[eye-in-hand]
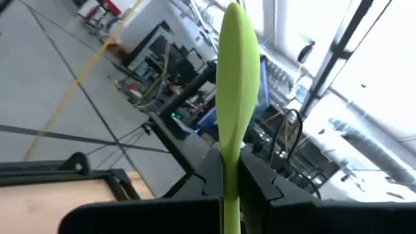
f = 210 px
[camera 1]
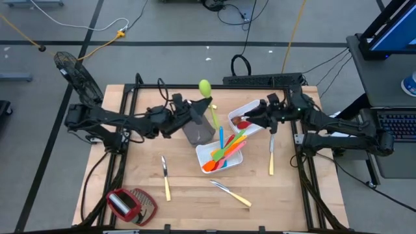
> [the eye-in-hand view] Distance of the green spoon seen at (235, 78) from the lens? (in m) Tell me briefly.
Around 0.09 meters.
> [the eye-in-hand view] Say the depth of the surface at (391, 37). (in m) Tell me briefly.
2.39 meters or so.
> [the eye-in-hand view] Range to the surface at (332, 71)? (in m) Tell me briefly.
Around 2.15 meters.
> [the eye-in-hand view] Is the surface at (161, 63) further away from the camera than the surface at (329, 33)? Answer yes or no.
Yes.
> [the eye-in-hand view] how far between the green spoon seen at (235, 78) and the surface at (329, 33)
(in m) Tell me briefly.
Somewhere around 3.61 meters.
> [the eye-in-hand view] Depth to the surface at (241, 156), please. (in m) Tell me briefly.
Maybe 0.09 meters.
